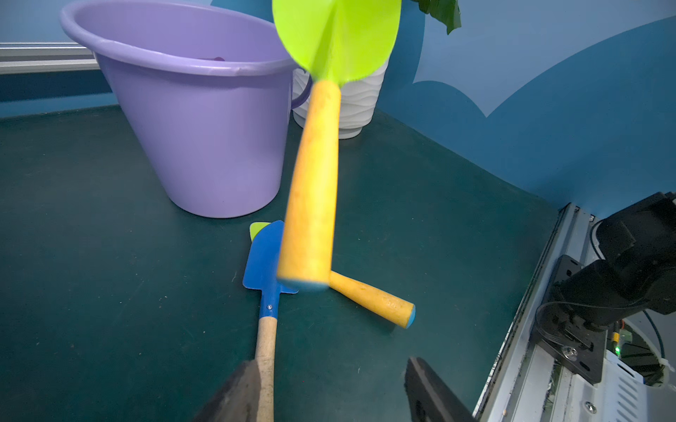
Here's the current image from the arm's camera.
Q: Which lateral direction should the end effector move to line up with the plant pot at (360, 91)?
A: right
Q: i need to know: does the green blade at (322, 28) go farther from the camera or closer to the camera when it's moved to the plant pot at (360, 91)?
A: farther
